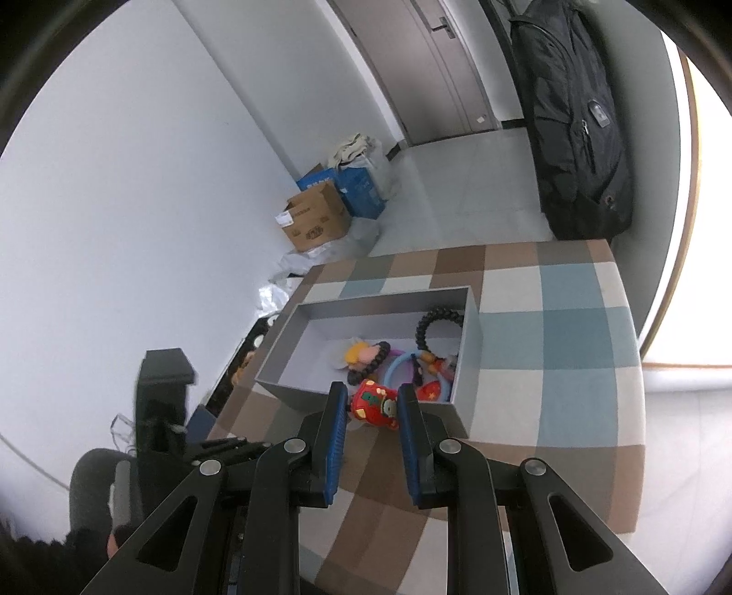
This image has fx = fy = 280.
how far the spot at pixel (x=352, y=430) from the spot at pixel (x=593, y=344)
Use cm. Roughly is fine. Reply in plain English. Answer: Going straight from the spot at pixel (x=352, y=430) to the spot at pixel (x=593, y=344) covers 22 centimeters.
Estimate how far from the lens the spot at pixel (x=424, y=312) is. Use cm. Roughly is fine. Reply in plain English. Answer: The spot at pixel (x=424, y=312) sits 24 centimeters from the camera.
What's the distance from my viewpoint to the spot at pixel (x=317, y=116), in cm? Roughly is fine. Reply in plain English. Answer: The spot at pixel (x=317, y=116) is at a depth of 137 centimeters.
